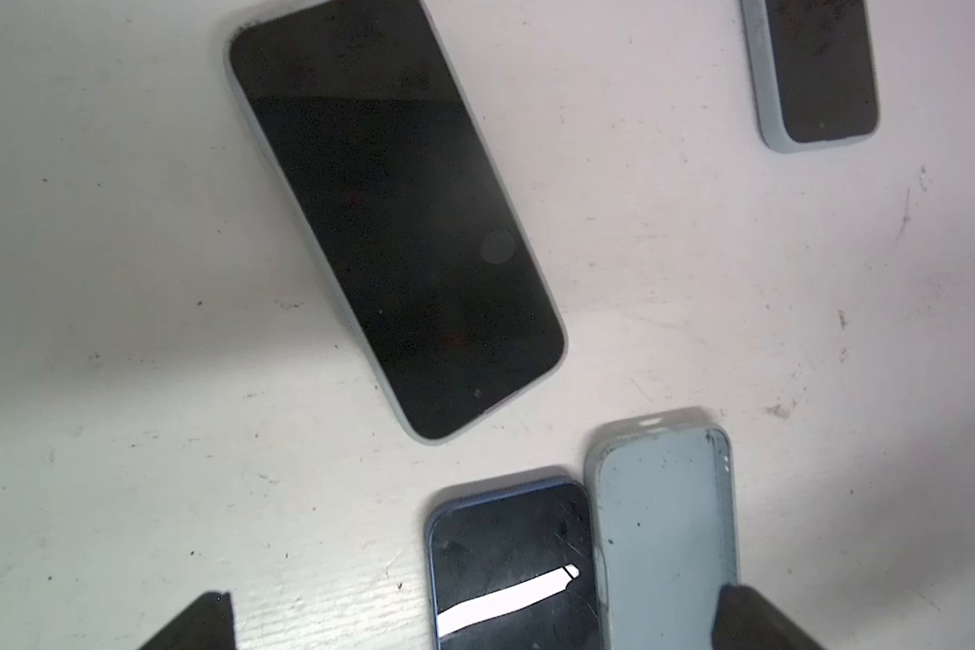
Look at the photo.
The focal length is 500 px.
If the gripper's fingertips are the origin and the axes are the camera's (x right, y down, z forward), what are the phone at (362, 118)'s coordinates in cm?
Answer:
-4.0, -12.3, 8.2
